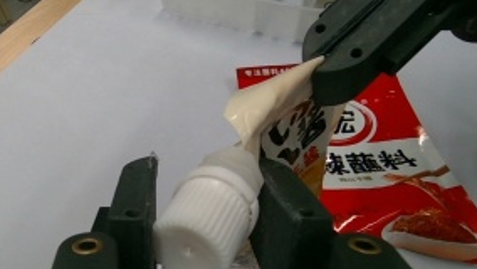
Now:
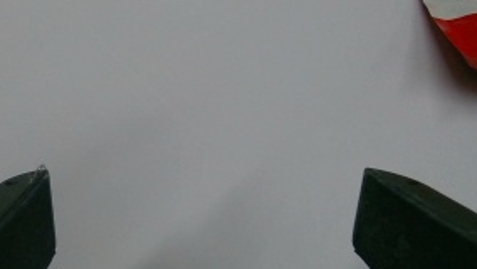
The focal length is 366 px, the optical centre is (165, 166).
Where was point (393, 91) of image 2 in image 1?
out of view
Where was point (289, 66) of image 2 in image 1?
out of view
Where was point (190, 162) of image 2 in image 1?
out of view
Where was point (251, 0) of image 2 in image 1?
hidden
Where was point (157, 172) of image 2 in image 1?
out of view
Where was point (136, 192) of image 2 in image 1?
out of view
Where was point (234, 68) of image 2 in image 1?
out of view
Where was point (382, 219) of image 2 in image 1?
on the gripper
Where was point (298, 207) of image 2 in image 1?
out of view
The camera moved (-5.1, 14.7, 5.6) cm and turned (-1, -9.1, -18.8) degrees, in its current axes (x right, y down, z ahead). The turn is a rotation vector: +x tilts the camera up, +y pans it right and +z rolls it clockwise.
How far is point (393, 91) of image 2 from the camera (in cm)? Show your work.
In image 1: out of view, so can't triangulate
Depth ≈ 19.7 cm
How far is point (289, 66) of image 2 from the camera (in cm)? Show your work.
In image 1: out of view, so can't triangulate
Depth ≈ 21.2 cm
